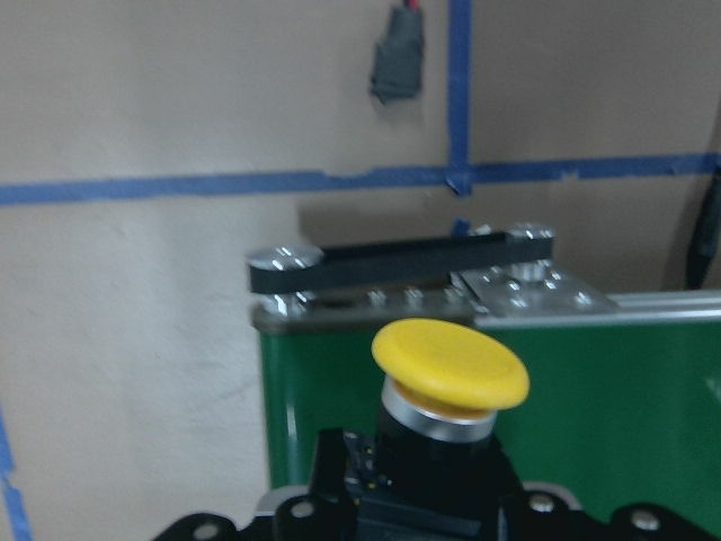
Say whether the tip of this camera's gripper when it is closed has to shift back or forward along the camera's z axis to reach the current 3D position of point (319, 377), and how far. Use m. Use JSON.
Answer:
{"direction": "forward", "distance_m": 0.030}

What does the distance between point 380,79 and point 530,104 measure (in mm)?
72

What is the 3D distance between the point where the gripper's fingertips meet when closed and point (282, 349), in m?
0.058

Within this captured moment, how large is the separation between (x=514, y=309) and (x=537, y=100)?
0.103 meters

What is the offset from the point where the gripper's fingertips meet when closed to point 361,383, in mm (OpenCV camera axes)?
(-13, -17, 31)

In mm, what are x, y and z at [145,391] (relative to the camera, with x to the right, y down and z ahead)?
(-112, 61, 269)

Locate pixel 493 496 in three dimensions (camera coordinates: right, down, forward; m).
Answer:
(0.031, 0.053, 0.123)

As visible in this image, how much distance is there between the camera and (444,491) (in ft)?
0.429

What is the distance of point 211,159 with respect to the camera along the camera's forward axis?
238 mm

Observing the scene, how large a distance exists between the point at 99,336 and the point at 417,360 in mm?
191

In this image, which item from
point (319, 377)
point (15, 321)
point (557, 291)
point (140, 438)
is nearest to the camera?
point (319, 377)

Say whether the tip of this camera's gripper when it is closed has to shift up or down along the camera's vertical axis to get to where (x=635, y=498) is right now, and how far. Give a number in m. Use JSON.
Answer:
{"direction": "down", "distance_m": 0.034}

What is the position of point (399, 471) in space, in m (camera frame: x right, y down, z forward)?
(0.009, 0.051, 0.134)

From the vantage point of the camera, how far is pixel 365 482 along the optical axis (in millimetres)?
134

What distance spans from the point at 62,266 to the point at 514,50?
0.232m

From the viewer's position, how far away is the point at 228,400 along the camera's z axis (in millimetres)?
273

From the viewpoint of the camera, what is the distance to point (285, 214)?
0.247 metres

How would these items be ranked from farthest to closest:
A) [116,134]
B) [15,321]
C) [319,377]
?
[15,321] → [116,134] → [319,377]

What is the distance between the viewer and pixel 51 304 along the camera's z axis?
254mm

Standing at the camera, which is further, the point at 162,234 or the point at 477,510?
the point at 162,234

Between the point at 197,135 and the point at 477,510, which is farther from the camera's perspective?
the point at 197,135

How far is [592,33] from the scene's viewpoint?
231mm

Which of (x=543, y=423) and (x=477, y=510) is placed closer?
(x=477, y=510)

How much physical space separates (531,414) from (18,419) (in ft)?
0.835

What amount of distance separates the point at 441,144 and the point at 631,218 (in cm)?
10.1

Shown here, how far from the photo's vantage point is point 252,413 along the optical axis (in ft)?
0.903

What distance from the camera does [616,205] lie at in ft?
0.829
